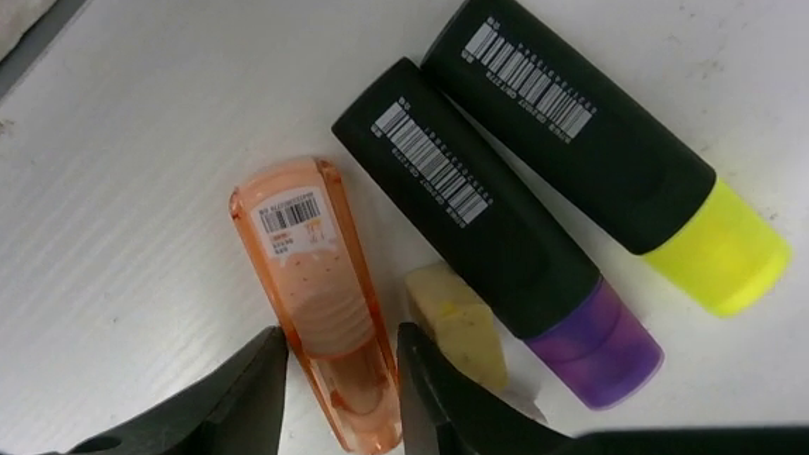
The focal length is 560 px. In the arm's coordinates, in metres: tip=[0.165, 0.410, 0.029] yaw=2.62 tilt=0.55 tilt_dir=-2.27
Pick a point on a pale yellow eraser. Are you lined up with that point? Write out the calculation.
Pale yellow eraser: pixel (455, 326)
Spot straight below the gripper: (341, 337)
Gap right in the image ≈ 0.022 m
Gap up in the image ≈ 0.015 m
Image right, in the arm's axes = (cos(yaw), sin(yaw)) = (cos(2.62), sin(2.62)) = (-0.867, 0.498)
Image up, in the arm's axes = (-sin(yaw), cos(yaw)) = (-0.498, -0.867)
Move = gap right * image right + gap up * image up = 0.022 * (-0.867, 0.498) + 0.015 * (-0.498, -0.867) = (-0.027, -0.002) m
Target = tip + move = (0.165, 0.410) + (-0.027, -0.002) = (0.138, 0.408) m
Distance to move = sqrt((-0.027)^2 + (-0.002)^2) = 0.027 m
Lined up (within 0.02 m)? 0.027 >= 0.02, so no
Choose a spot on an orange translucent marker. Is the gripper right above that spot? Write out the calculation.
Orange translucent marker: pixel (316, 276)
Spot straight below the gripper: (341, 337)
Gap right in the image ≈ -0.007 m
Gap up in the image ≈ 0.022 m
Image right, in the arm's axes = (cos(yaw), sin(yaw)) = (cos(2.62), sin(2.62)) = (-0.867, 0.498)
Image up, in the arm's axes = (-sin(yaw), cos(yaw)) = (-0.498, -0.867)
Move = gap right * image right + gap up * image up = -0.007 * (-0.867, 0.498) + 0.022 * (-0.498, -0.867) = (-0.005, -0.023) m
Target = tip + move = (0.165, 0.410) + (-0.005, -0.023) = (0.160, 0.387) m
Distance to move = sqrt((-0.005)^2 + (-0.023)^2) = 0.024 m
Lined up (within 0.02 m)? 0.024 >= 0.02, so no
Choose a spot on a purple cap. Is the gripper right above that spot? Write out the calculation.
Purple cap: pixel (596, 345)
Spot straight below the gripper: (341, 337)
Gap right in the image ≈ 0.065 m
Gap up in the image ≈ -0.001 m
Image right, in the arm's axes = (cos(yaw), sin(yaw)) = (cos(2.62), sin(2.62)) = (-0.867, 0.498)
Image up, in the arm's axes = (-sin(yaw), cos(yaw)) = (-0.498, -0.867)
Move = gap right * image right + gap up * image up = 0.065 * (-0.867, 0.498) + (-0.001) * (-0.498, -0.867) = (-0.056, 0.033) m
Target = tip + move = (0.165, 0.410) + (-0.056, 0.033) = (0.109, 0.443) m
Distance to move = sqrt((-0.056)^2 + 0.033^2) = 0.065 m
Lined up (within 0.02 m)? 0.065 >= 0.02, so no
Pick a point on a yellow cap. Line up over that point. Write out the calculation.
Yellow cap: pixel (720, 248)
Spot straight below the gripper: (341, 337)
Gap right in the image ≈ 0.093 m
Gap up in the image ≈ 0.025 m
Image right, in the arm's axes = (cos(yaw), sin(yaw)) = (cos(2.62), sin(2.62)) = (-0.867, 0.498)
Image up, in the arm's axes = (-sin(yaw), cos(yaw)) = (-0.498, -0.867)
Move = gap right * image right + gap up * image up = 0.093 * (-0.867, 0.498) + 0.025 * (-0.498, -0.867) = (-0.093, 0.025) m
Target = tip + move = (0.165, 0.410) + (-0.093, 0.025) = (0.072, 0.435) m
Distance to move = sqrt((-0.093)^2 + 0.025^2) = 0.096 m
Lined up to begin with (within 0.02 m)? 0.096 >= 0.02, so no
